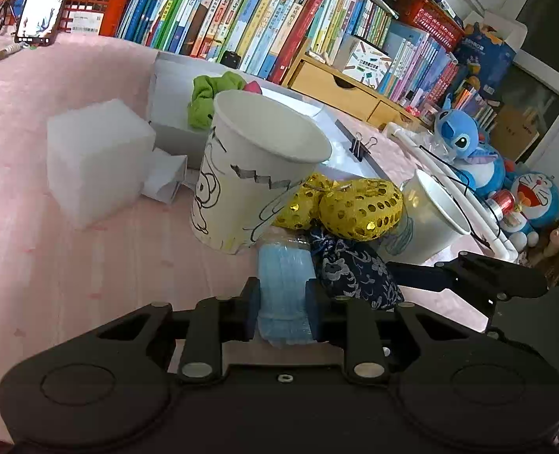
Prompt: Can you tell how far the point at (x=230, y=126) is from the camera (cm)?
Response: 13.5 cm.

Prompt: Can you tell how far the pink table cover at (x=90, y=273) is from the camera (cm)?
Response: 13.6 cm.

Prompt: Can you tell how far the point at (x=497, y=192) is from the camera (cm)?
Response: 59.5 cm.

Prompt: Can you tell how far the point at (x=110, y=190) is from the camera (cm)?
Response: 15.0 cm.

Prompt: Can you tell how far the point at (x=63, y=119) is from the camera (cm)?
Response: 11.8 cm.

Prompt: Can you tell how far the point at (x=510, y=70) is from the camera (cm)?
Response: 69.5 cm.

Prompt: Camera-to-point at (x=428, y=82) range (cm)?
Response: 70.4 cm.

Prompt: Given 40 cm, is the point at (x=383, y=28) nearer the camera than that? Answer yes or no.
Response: No.

